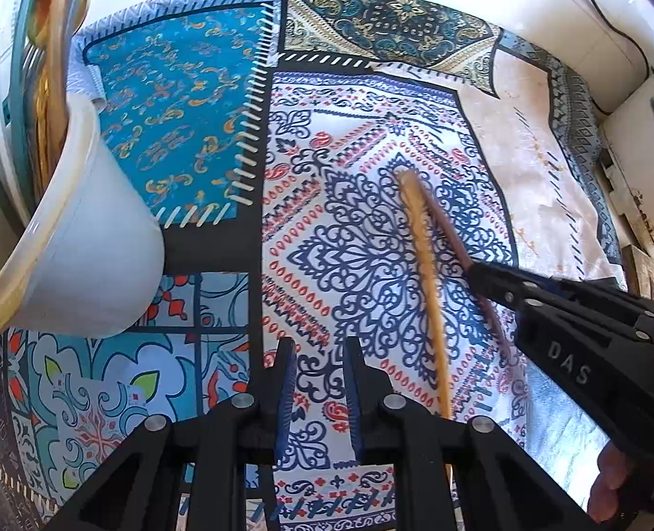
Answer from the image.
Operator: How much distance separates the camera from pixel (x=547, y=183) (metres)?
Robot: About 0.211 metres.
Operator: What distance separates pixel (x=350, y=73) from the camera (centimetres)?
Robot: About 20.8 centimetres.
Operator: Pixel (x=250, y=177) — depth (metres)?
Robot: About 0.160 metres.
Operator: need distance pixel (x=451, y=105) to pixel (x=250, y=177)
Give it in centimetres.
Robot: About 19.4 centimetres.
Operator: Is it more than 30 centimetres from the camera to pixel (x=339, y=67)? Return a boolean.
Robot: False
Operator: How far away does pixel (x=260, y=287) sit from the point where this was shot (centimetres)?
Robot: About 14.3 centimetres.
